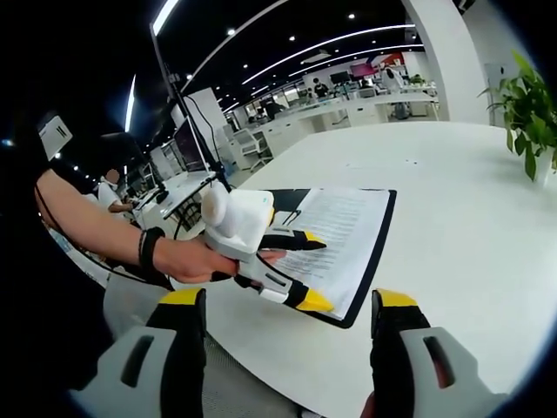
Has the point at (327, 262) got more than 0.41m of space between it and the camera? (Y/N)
N
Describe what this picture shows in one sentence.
In an open office, a person's arm with a white and black gripper device reaches over a clipboard of printed paper on a white table, with another gripper's yellow-tipped jaws in the foreground.
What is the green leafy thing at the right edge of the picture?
A plant
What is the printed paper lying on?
A black clipboard
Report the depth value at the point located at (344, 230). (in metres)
approximately 0.331m
